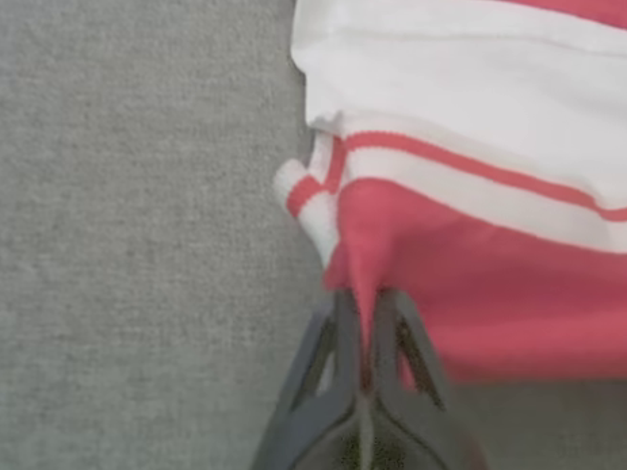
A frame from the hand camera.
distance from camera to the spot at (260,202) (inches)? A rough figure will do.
~6 in

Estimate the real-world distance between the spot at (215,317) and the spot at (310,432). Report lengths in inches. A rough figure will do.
~3 in

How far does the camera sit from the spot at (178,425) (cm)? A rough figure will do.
~13 cm

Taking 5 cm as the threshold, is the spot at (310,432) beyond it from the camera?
yes

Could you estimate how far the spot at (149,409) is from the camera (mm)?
~130 mm

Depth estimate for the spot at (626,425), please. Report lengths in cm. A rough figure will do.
~15 cm

